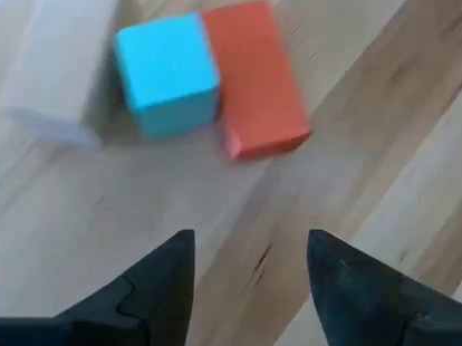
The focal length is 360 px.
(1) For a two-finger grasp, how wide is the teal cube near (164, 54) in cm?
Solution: 3.1
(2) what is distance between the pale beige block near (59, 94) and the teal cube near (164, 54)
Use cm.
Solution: 3.6
